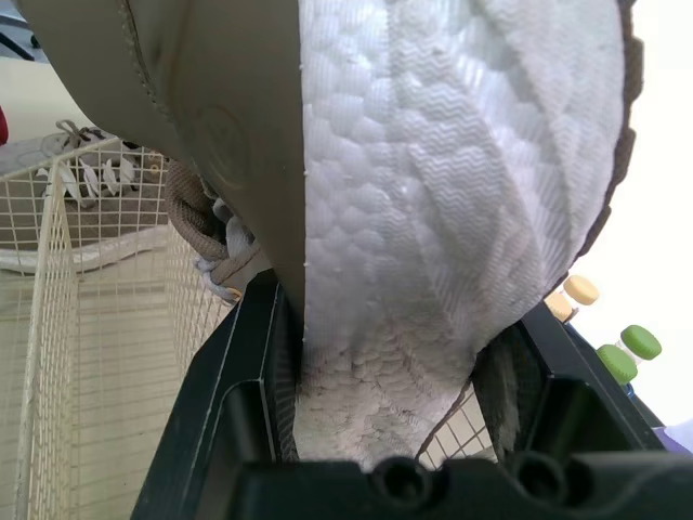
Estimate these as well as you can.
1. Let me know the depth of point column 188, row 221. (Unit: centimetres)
About 13.1 centimeters.
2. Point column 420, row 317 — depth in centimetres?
About 6.5 centimeters.
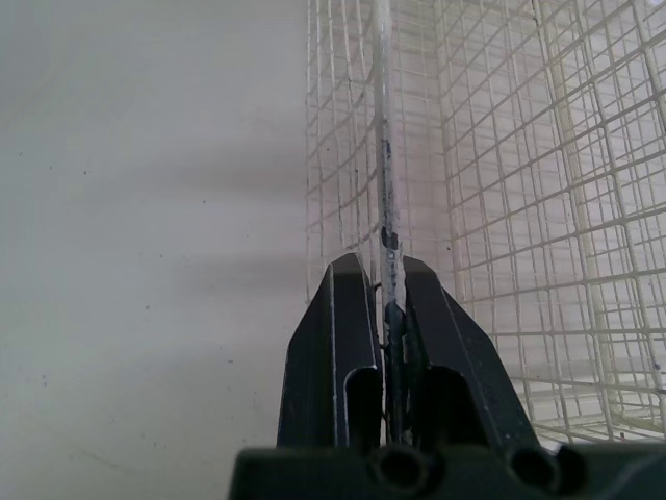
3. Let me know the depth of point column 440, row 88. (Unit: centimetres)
About 21.6 centimeters.
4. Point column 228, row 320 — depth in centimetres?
About 15.7 centimeters.
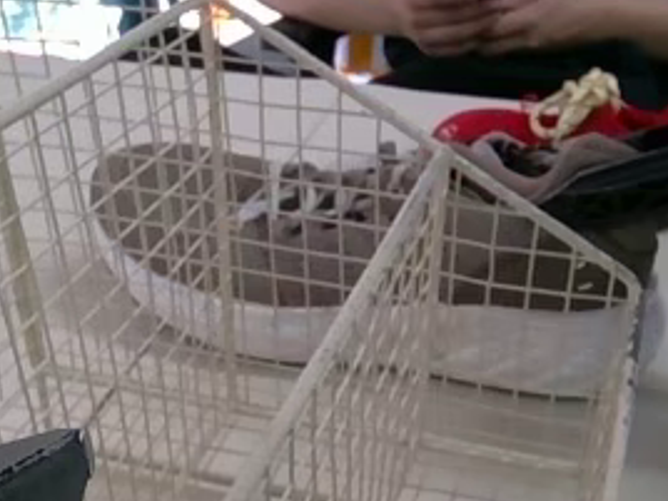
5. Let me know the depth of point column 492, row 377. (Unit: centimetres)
About 42.2 centimeters.
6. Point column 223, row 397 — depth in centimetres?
About 41.1 centimeters.
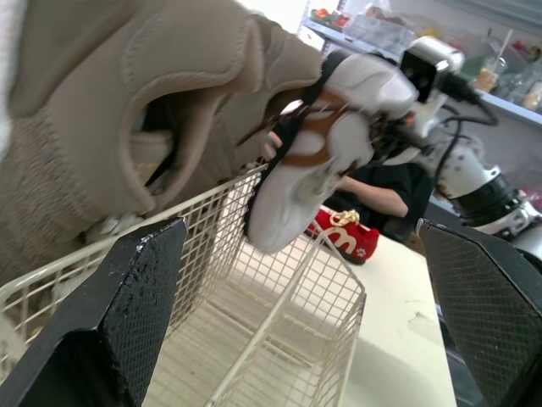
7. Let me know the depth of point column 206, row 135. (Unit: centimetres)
About 17.7 centimeters.
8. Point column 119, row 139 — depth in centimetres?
About 12.0 centimeters.
